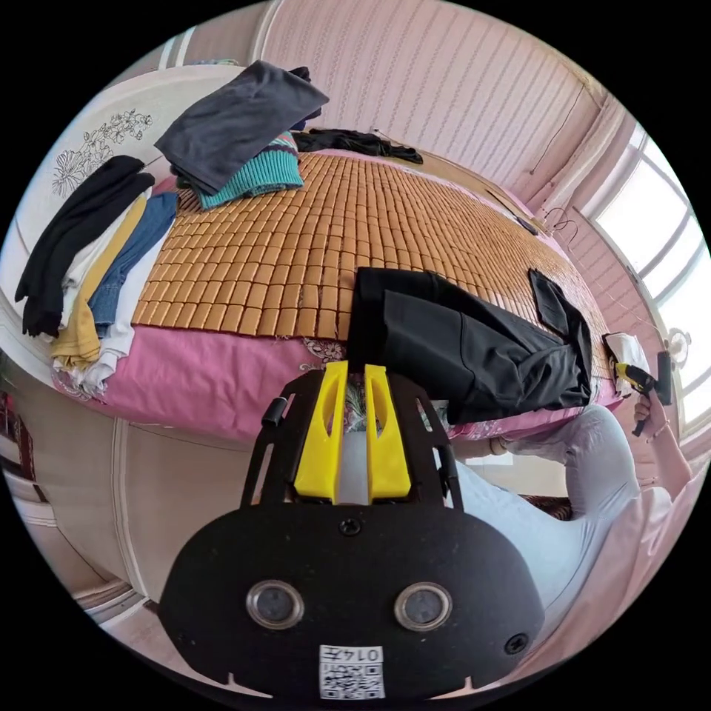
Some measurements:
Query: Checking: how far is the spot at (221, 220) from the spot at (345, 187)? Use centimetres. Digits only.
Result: 36.0
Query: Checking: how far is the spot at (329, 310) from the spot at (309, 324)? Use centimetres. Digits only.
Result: 3.6
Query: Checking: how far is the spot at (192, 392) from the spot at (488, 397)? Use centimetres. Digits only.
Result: 39.1
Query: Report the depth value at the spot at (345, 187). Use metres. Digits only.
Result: 0.480
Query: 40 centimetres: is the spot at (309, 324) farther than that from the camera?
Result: no
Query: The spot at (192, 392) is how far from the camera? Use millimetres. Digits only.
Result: 222
